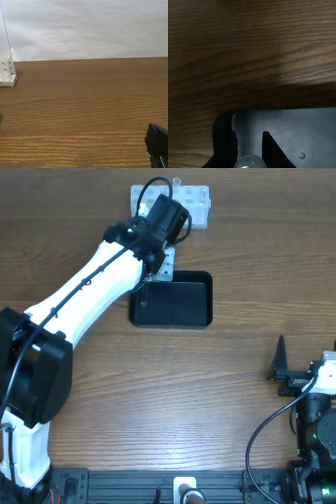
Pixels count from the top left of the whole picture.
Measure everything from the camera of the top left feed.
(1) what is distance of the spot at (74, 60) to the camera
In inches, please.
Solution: About 24.4 inches.
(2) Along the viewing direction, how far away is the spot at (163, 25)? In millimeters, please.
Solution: About 603 millimeters.
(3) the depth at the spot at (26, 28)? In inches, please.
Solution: About 21.4 inches.
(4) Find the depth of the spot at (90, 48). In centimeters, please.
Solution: About 61.6 centimeters.
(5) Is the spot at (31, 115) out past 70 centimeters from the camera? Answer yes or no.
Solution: No.
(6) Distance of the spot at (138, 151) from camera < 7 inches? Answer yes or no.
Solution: No.
